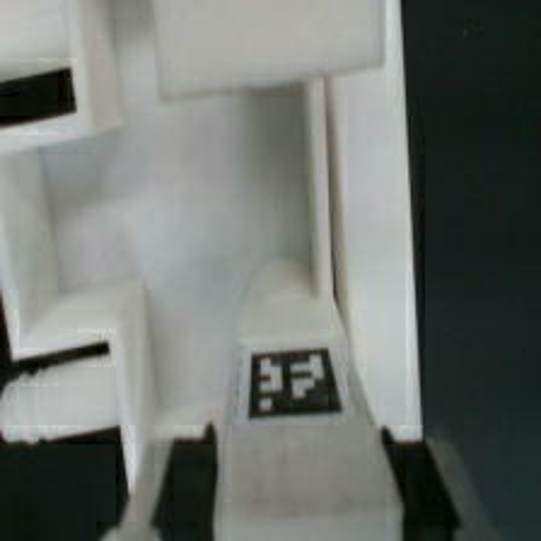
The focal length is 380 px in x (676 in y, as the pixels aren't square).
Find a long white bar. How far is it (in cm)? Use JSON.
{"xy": [363, 242], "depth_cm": 11.6}
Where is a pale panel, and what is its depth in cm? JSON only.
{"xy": [242, 194], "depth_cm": 13.9}
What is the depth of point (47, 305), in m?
0.133
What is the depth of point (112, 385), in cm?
13.2
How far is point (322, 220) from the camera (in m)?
0.115
